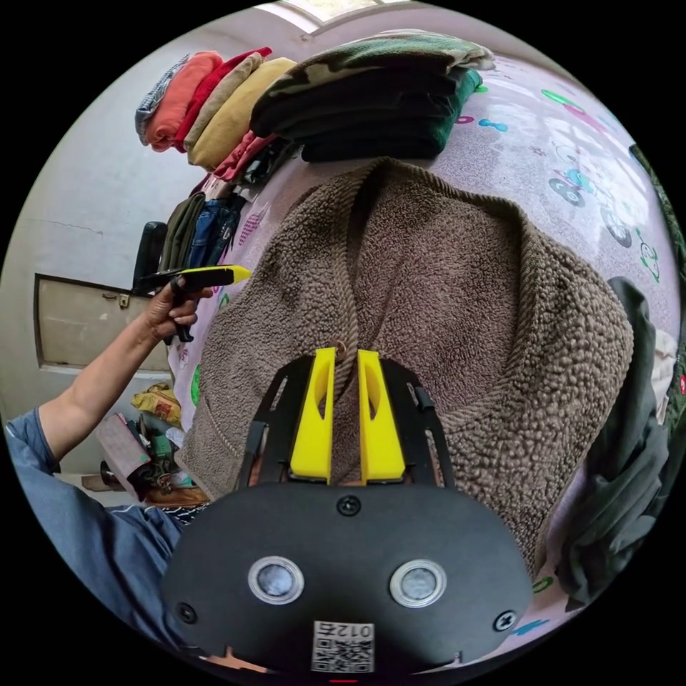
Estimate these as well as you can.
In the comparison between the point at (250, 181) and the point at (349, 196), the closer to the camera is the point at (349, 196).
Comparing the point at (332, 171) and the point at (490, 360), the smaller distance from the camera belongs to the point at (490, 360).
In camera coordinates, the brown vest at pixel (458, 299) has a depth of 161 mm.
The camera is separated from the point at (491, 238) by 145 mm.
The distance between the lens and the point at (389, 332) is 186 mm.
